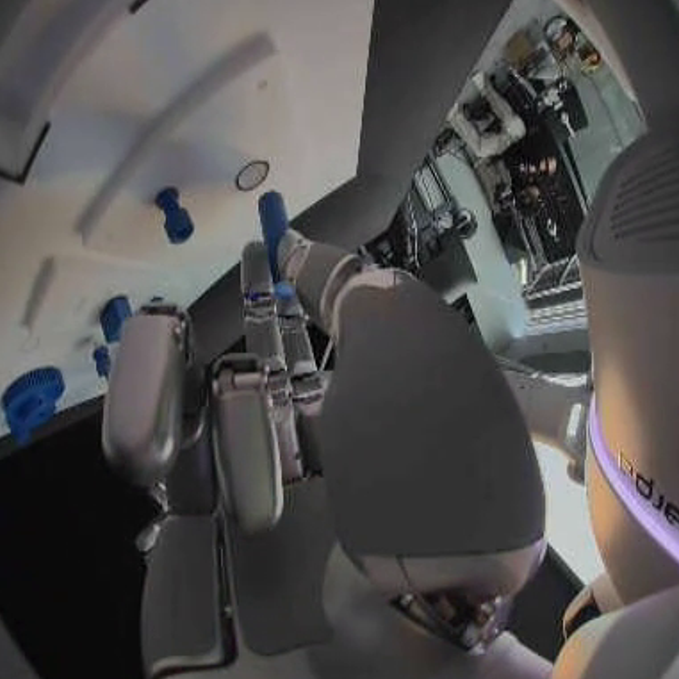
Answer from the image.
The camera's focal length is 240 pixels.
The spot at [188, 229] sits 9.6 cm from the camera.
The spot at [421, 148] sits 25.7 cm from the camera.
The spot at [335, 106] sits 12.1 cm from the camera.
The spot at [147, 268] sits 12.6 cm from the camera.
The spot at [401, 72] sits 11.9 cm from the camera.
